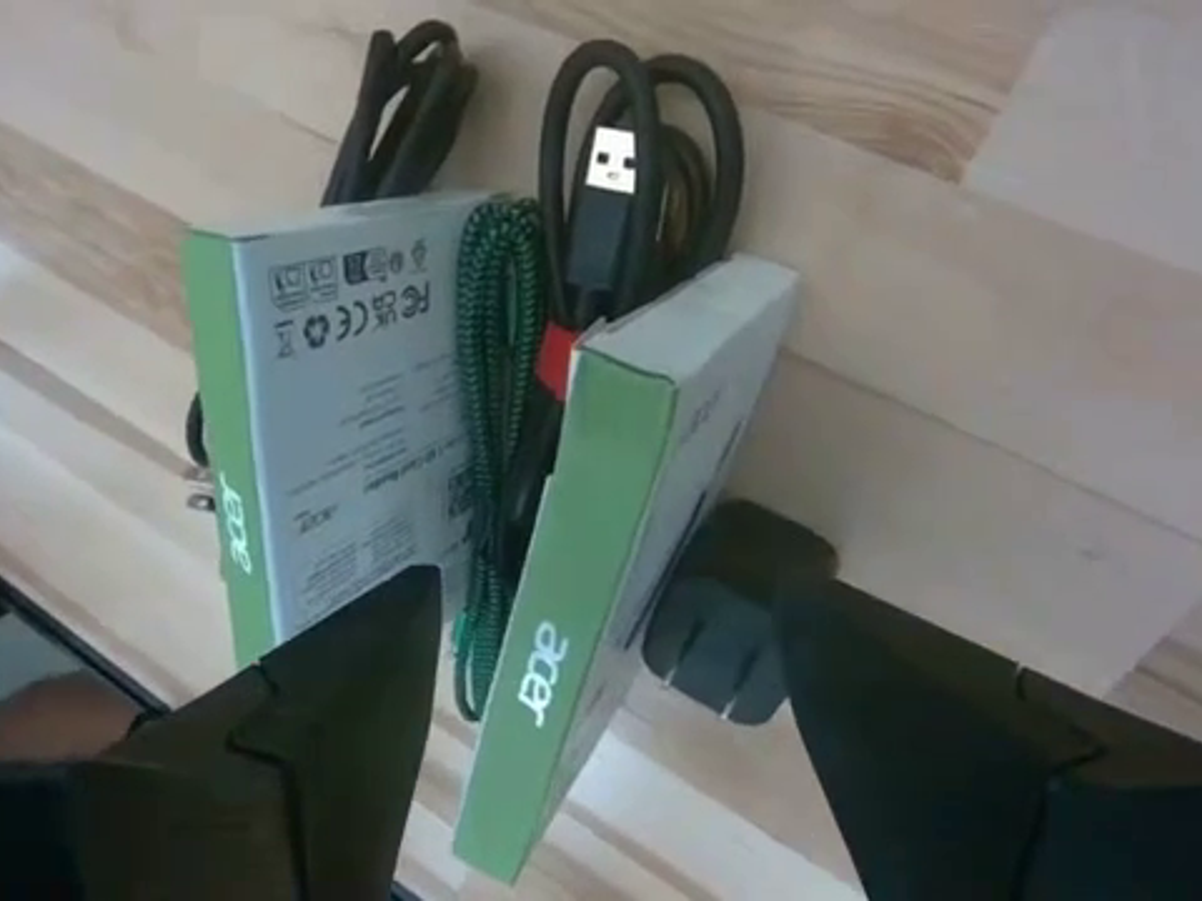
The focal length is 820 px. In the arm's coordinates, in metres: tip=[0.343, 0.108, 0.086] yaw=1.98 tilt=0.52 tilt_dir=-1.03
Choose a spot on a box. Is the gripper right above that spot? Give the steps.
Box: at (316, 289)
Spot straight below the gripper: (659, 536)
Gap right in the picture ≈ -0.074 m
Gap up in the picture ≈ 0.028 m
Picture right, in the arm's axes = (cos(yaw), sin(yaw)) = (cos(1.98), sin(1.98)) = (-0.398, 0.917)
Picture up, in the arm's axes = (-sin(yaw), cos(yaw)) = (-0.917, -0.398)
Move = gap right × picture right + gap up × picture up = -0.074 × (-0.398, 0.917) + 0.028 × (-0.917, -0.398) = (0.004, -0.079) m
Goal = tip + move = (0.343, 0.108) + (0.004, -0.079) = (0.347, 0.029) m
Length of the move = √(0.004² + (-0.079)²) = 0.079 m
Lined up (within 0.02 m)? 0.079 ≥ 0.02, so no
